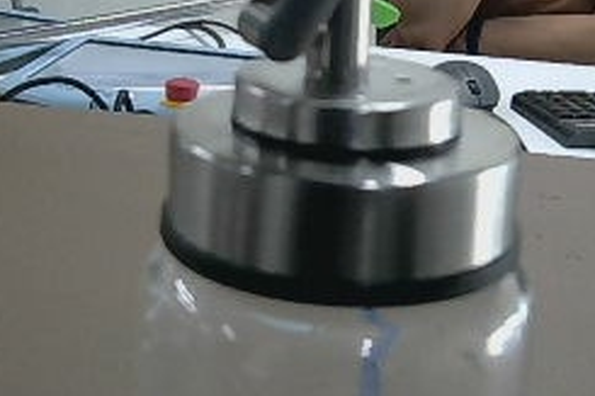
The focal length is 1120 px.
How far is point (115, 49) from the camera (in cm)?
115.0
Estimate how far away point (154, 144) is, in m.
0.649
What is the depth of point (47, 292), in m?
0.463
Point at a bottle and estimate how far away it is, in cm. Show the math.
Position in the image: (333, 355)
Opposite edges: (153, 250), (517, 256)
Size in the image = sqrt((517 - 153)**2 + (256 - 250)**2) = 364 px
Real size ~ 5.1 cm
Distance from the camera = focal length * real size / size in the image = 1120 * 5.1 / 364 = 15.7 cm
